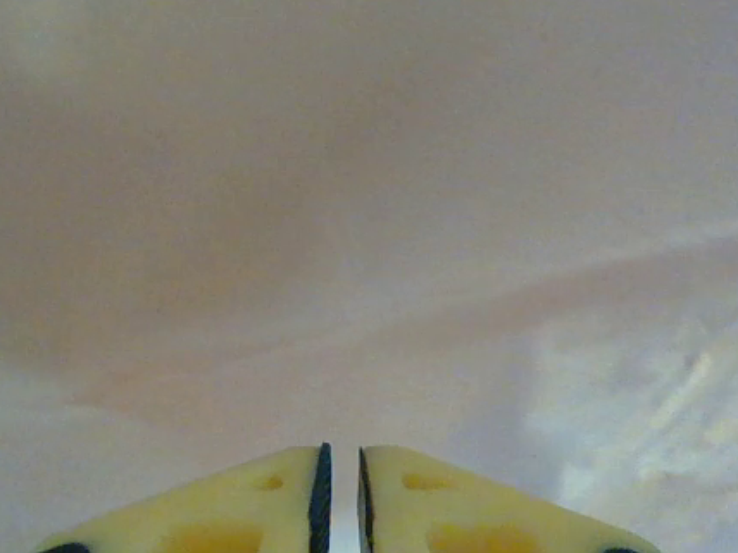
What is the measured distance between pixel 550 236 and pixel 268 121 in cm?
6.6

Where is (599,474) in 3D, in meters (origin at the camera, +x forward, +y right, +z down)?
(0.219, 0.071, 0.061)

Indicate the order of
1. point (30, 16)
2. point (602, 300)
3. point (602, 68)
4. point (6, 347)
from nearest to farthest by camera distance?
point (30, 16), point (6, 347), point (602, 68), point (602, 300)

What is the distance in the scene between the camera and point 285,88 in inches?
3.28

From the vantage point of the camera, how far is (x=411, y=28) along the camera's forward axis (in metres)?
0.09

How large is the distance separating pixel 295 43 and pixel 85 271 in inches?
1.55

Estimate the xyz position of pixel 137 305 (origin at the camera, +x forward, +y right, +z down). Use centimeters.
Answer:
(9.3, -3.2, 0.4)

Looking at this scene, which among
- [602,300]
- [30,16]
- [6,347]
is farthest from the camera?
[602,300]

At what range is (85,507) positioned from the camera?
0.370 feet

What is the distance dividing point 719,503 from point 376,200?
27.8cm

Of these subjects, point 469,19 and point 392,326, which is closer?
point 469,19

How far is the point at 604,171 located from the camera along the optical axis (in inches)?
4.93

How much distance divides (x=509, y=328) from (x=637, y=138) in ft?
0.15

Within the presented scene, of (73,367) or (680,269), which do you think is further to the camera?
(680,269)

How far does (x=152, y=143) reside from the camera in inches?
3.12

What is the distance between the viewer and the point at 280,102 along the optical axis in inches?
3.31

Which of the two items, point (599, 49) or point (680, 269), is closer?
point (599, 49)

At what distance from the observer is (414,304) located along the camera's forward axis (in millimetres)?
122

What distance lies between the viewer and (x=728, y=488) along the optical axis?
302 millimetres

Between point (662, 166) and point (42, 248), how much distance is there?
112mm

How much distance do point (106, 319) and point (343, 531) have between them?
9.3cm

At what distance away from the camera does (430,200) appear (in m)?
0.11

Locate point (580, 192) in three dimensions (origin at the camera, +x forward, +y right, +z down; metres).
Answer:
(0.126, 0.039, -0.016)
